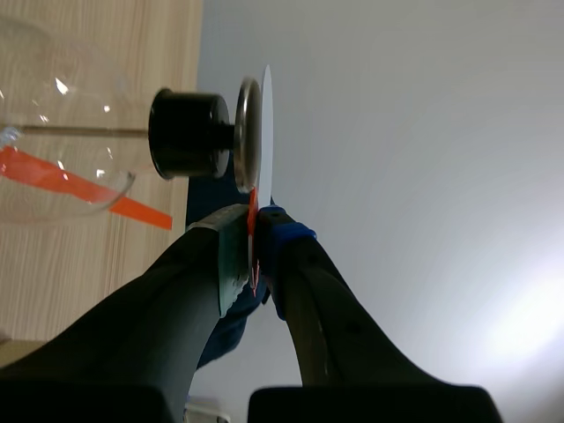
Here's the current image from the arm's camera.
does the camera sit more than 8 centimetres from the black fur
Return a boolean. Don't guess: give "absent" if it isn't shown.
absent

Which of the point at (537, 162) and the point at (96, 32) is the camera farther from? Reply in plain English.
Of the point at (537, 162) and the point at (96, 32), the camera is farther from the point at (537, 162).

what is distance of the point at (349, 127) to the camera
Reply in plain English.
The camera's distance to the point at (349, 127) comes out to 99.6 centimetres.

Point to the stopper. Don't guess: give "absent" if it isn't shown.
(186, 132)

